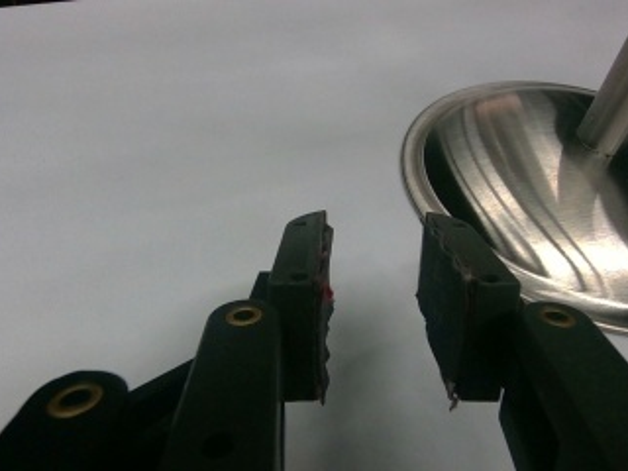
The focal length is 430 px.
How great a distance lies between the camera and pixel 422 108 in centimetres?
21.0

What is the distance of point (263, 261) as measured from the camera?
0.149m

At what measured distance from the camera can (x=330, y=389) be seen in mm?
119

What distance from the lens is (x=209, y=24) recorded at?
274mm

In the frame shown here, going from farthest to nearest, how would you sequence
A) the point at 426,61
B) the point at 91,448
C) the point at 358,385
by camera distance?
the point at 426,61, the point at 358,385, the point at 91,448

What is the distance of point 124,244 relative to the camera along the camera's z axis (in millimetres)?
155

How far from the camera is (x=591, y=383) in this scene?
5.4cm

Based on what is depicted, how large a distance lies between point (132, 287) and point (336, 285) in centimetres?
6.7

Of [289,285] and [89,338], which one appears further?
[89,338]

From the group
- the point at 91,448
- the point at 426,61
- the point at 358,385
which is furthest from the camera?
the point at 426,61

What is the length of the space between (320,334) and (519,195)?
120 millimetres

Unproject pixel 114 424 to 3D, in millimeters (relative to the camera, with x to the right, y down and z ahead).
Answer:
(-25, 24, 55)

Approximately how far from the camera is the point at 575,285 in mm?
136

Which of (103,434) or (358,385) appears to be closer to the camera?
(103,434)

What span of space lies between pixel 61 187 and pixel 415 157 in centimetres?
14.5

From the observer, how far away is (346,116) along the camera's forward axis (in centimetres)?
20.5

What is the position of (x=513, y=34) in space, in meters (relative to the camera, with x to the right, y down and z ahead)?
(0.127, -0.129, 0.264)

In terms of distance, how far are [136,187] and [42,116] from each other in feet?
0.250

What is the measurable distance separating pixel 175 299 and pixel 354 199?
7.5 centimetres

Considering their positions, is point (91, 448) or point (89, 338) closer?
point (91, 448)

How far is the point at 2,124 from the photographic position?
20.4cm

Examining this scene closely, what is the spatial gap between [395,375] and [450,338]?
0.045 metres

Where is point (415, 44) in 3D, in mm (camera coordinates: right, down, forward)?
(62, -116, 256)
